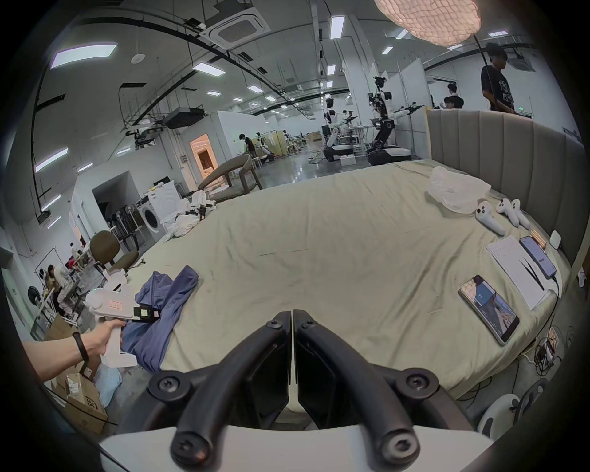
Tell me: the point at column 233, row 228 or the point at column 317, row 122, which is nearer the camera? the point at column 233, row 228
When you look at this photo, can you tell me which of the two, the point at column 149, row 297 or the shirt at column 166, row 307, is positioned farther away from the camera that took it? the point at column 149, row 297
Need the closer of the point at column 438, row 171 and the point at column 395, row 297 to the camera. the point at column 395, row 297
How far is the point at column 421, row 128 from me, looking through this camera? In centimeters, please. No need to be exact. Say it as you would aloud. two hundred ten centimetres
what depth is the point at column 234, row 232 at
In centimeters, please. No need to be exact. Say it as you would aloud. seventy centimetres
